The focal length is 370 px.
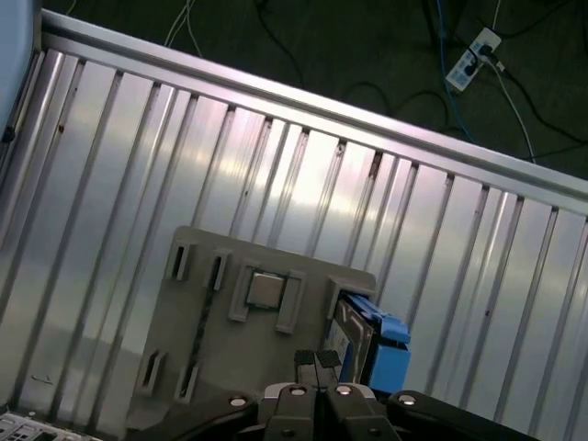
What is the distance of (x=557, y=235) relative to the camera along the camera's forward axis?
38.8 centimetres

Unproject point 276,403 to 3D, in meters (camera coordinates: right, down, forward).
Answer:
(-0.005, 0.054, 0.109)

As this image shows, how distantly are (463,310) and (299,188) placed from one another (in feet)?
0.71

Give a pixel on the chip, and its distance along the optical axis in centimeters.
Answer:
(265, 289), 35.4 centimeters

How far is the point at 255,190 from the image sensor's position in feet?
1.23

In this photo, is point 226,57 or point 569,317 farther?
point 226,57

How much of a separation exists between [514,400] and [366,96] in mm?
1042

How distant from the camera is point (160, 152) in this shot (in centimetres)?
37.1

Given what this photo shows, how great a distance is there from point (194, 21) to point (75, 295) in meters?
1.14

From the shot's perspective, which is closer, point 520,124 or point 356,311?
point 356,311

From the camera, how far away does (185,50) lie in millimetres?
1201

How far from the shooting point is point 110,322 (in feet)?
1.20

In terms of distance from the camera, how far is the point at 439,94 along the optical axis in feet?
4.05

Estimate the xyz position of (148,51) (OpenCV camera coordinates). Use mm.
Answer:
(-147, -177, 371)

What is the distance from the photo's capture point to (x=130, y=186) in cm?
36.9

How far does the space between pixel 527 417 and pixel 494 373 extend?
0.06 metres

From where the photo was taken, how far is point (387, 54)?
122.5 centimetres

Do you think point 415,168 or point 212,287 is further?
point 415,168

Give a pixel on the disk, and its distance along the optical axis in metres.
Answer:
(373, 342), 0.220 metres
